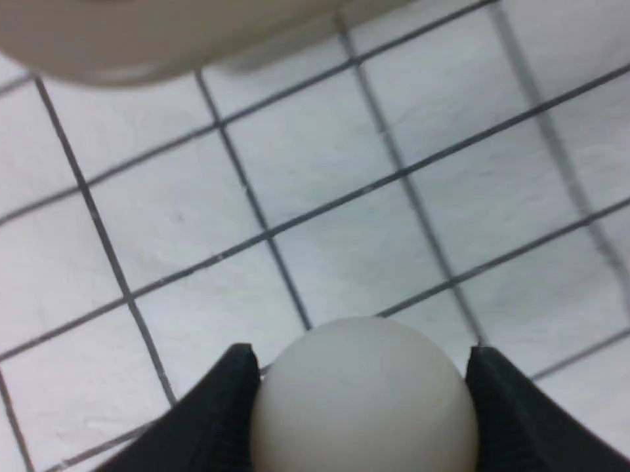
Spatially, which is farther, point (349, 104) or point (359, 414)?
point (349, 104)

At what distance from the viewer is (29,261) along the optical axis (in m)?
0.197

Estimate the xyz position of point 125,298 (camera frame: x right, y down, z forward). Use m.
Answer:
(-0.061, 0.020, 0.196)

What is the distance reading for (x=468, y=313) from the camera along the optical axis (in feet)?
0.628

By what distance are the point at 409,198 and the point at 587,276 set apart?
2.51 inches

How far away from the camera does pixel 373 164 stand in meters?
0.200

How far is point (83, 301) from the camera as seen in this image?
196mm

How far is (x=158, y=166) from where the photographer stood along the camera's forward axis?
0.201 meters

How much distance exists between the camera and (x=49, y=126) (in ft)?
0.671

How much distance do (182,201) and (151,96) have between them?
38mm

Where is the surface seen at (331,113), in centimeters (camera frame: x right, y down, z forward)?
(0.6, -4.2, 20.2)

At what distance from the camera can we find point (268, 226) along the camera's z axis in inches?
7.79

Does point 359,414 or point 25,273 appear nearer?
point 359,414

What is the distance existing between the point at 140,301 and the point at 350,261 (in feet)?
0.227

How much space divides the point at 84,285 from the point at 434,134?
0.412ft

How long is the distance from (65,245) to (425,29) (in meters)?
0.140

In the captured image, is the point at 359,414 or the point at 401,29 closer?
the point at 359,414

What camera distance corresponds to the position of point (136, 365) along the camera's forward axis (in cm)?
19.2

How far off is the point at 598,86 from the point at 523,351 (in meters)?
0.094

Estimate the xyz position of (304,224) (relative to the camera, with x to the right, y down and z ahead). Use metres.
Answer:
(-0.004, -0.004, 0.197)

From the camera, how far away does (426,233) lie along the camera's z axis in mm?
194
